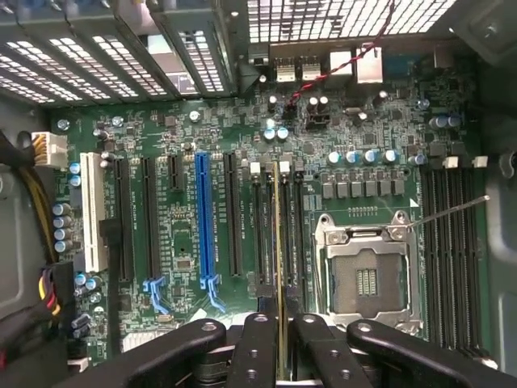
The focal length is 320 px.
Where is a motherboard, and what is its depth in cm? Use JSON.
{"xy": [248, 200], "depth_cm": 23.8}
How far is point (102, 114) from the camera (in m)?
0.241
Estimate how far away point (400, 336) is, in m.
0.095
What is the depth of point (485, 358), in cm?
22.2
